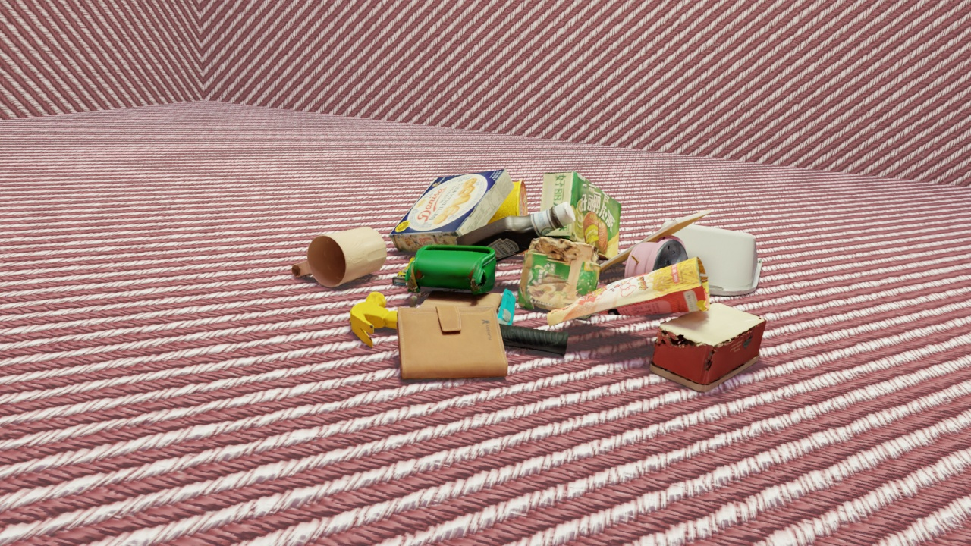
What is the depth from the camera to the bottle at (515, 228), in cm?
113.3
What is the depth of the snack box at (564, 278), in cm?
110.5
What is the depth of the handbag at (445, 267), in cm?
107.9
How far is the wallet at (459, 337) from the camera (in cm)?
87.2
